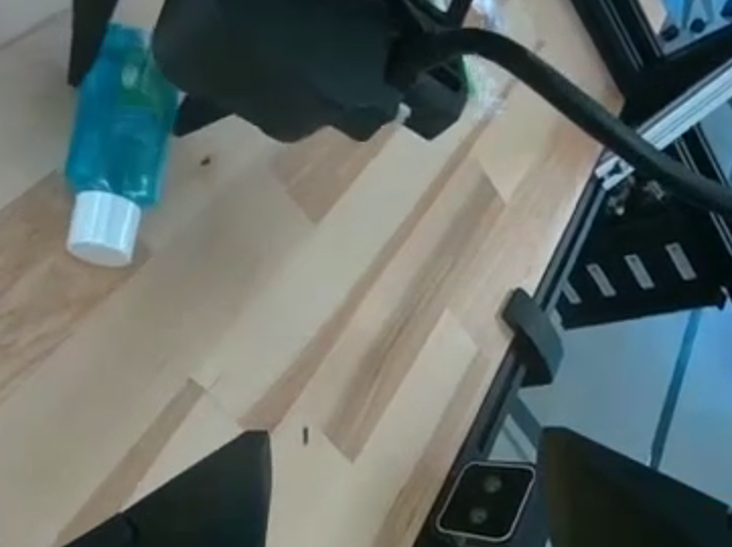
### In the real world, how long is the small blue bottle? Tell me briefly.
Along its longest axis, the small blue bottle measures 9.2 cm.

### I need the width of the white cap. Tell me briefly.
The physical width of the white cap comes out to 2.1 cm.

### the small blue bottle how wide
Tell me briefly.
Side to side, the width of the small blue bottle is about 3.3 cm.

